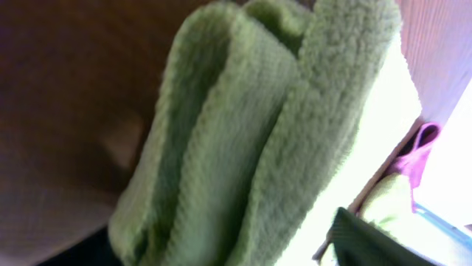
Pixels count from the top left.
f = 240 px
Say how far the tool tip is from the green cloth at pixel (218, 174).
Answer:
It measures 42 mm.
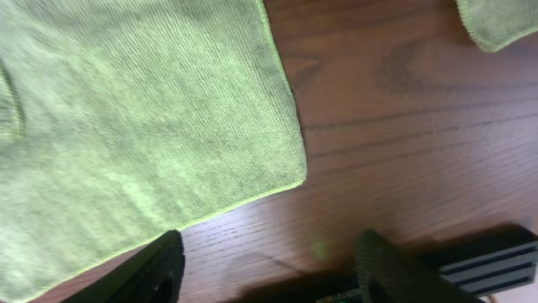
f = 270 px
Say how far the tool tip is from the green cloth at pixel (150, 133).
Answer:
It measures 143 mm.
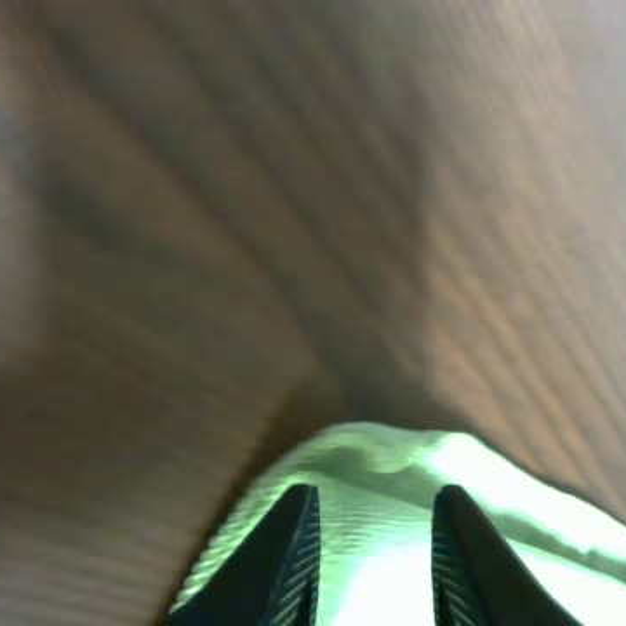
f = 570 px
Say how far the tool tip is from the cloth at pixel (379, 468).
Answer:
It measures 56 mm.
